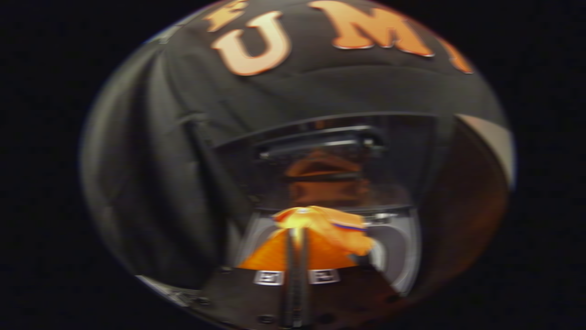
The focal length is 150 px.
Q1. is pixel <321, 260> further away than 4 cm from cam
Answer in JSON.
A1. {"result": true}

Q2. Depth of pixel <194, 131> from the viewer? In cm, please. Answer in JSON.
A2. {"result_cm": 58}

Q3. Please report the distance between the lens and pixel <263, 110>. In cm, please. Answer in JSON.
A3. {"result_cm": 59}

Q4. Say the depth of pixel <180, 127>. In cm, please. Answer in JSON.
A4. {"result_cm": 51}

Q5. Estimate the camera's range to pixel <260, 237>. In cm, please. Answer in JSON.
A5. {"result_cm": 34}

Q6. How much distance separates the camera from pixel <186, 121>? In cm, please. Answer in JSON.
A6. {"result_cm": 53}

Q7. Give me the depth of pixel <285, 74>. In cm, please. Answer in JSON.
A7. {"result_cm": 44}

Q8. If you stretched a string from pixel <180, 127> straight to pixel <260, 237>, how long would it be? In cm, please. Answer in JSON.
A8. {"result_cm": 66}

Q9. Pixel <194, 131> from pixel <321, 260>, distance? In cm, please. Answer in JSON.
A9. {"result_cm": 78}

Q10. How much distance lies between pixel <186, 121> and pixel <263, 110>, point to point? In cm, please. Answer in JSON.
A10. {"result_cm": 40}

